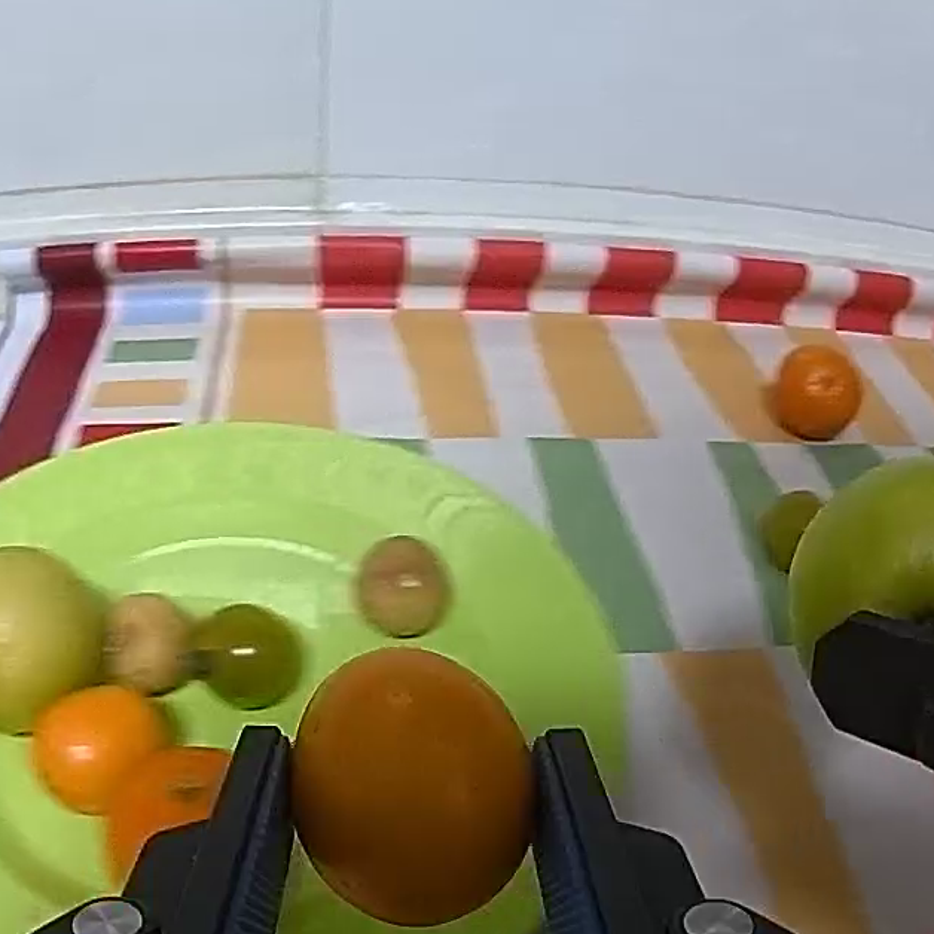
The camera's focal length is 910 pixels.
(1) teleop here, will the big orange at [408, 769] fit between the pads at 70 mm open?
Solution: yes
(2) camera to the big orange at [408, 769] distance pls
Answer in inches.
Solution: ~4.2 in
